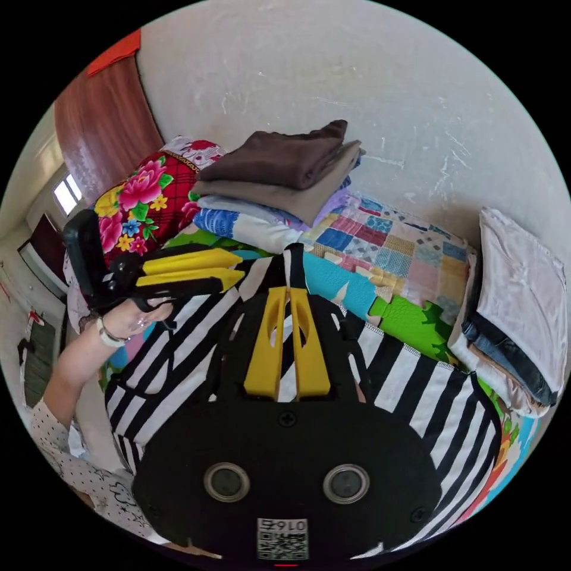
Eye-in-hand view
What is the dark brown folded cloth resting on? A grayish-brown folded cloth
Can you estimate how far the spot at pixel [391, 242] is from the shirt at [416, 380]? about 377 mm
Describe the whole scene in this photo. A black gripper with yellow jaws is held over a black-and-white striped cloth, and a person's arm with a second yellow-jawed gripper is at the left. Behind the cloth are stacks of folded clothes, a patchwork fabric and a bright floral red item, all against a scuffed pale wall.
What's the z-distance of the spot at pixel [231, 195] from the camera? about 389 mm
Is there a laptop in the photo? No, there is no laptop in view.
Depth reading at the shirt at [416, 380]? about 219 mm
